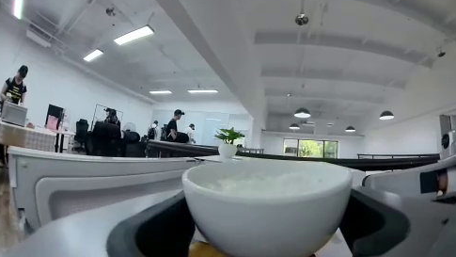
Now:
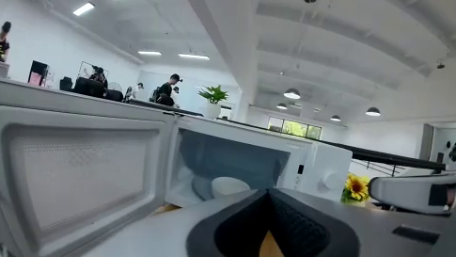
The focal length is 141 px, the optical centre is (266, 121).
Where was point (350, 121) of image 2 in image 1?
[365, 129]
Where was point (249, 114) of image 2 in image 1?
[263, 139]
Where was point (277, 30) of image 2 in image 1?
[277, 55]
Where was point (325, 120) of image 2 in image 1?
[340, 133]
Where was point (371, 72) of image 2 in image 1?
[376, 77]
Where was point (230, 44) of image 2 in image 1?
[236, 76]
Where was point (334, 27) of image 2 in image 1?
[330, 42]
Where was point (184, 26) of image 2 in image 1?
[190, 64]
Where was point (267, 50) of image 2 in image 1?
[271, 75]
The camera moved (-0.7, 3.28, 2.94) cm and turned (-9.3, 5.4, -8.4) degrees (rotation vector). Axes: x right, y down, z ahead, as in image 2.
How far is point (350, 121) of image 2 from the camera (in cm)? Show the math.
In image 1: (365, 129)
Lens distortion: too large to triangulate
Estimated depth ≈ 634.7 cm
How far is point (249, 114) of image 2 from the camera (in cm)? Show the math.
In image 1: (263, 139)
Lens distortion: small
With the camera's turn undone = (263, 139) rotated by (9.3, -5.4, 8.4) degrees = (249, 115)
Disparity in y = 115 - 114 = 1 px, too small to triangulate
Estimated depth ≈ 628.1 cm
